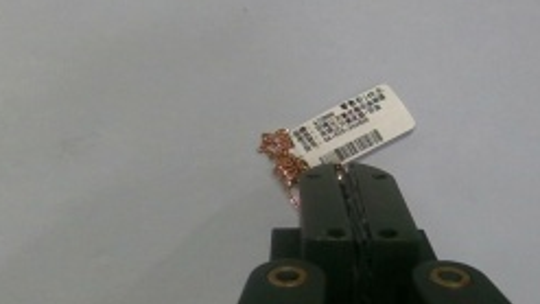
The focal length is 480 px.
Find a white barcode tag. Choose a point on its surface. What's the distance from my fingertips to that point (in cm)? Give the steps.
Where the fingertips would meet: pixel (331, 196), depth ≈ 10.8 cm
White barcode tag: pixel (370, 121), depth ≈ 12.2 cm
Ahead = object depth - fingertip depth = 12.2 - 10.8 = 1.4 cm
Right of the fingertips ≈ 1.1 cm
Down from the fingertips ≈ -2.0 cm
Distance = sqrt(ahead^2 + right^2 + down^2) = sqrt(1.4^2 + 1.1^2 + (-2.0)^2) = 2.7 cm
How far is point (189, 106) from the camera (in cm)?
12.1
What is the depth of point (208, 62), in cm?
12.6
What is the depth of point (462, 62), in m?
0.132
